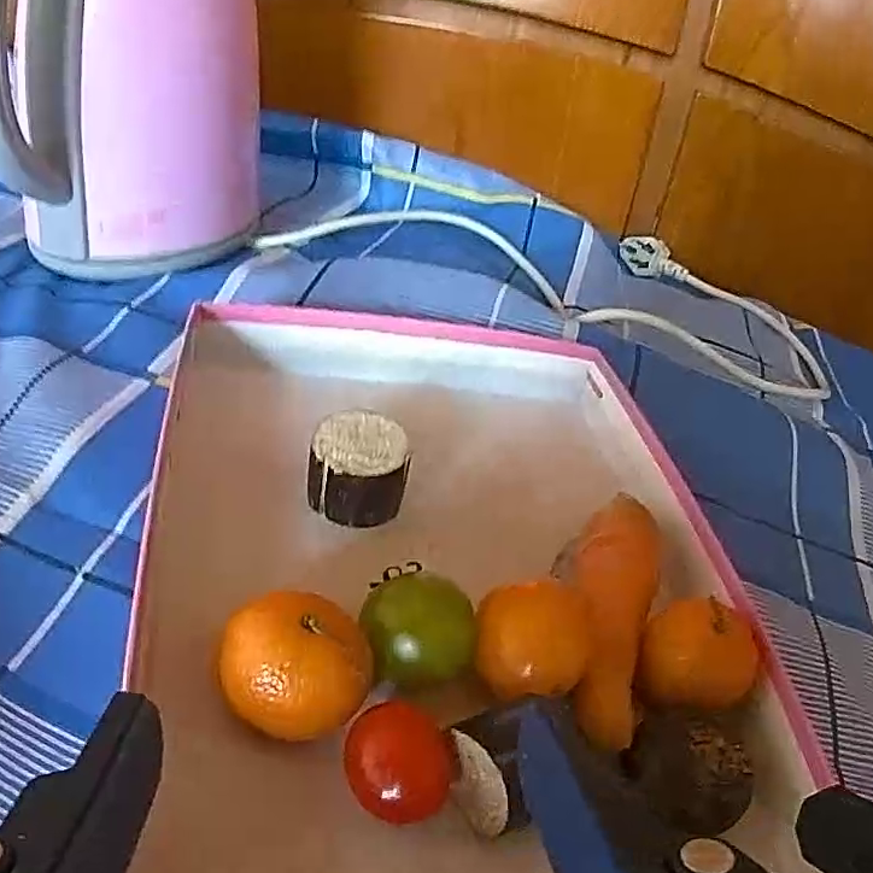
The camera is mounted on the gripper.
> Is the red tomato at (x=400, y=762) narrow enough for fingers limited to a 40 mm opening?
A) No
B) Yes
B)
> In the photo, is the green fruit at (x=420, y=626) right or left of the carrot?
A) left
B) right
A)
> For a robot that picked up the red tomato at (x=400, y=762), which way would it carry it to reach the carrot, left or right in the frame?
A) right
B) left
A)
